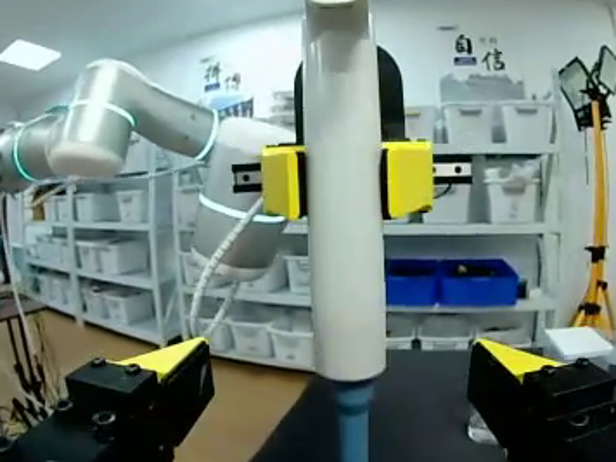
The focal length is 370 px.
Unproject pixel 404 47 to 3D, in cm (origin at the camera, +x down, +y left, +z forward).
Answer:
(-128.4, -65.2, 226.4)

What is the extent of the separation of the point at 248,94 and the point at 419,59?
132.1cm

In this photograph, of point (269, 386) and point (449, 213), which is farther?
point (269, 386)

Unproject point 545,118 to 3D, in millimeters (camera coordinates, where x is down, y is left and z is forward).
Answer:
(-589, -1245, 1564)

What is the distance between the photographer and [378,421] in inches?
18.87

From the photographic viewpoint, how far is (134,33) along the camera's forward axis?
269.8cm

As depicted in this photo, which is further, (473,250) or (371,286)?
(473,250)

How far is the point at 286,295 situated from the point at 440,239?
1058mm

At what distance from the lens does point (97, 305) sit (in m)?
2.81

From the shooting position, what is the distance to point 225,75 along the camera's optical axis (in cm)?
276.1

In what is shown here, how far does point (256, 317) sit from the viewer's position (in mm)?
2375

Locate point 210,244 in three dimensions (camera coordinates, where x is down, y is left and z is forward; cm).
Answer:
(1.5, 10.3, 37.6)

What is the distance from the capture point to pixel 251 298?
7.230ft

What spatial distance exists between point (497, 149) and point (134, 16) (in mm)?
2892

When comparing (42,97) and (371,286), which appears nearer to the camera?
(371,286)

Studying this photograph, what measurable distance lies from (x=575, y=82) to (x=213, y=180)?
6.816 feet

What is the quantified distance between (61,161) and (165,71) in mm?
3029

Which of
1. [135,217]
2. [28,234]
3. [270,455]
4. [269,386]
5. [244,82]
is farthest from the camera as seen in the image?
[28,234]

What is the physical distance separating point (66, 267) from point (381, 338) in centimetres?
371.4

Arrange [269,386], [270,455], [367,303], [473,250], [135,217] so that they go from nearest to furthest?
[367,303] < [270,455] < [269,386] < [473,250] < [135,217]

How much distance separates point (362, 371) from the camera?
10.9cm

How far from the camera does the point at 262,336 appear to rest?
7.053ft

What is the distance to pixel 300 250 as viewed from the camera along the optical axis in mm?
2479
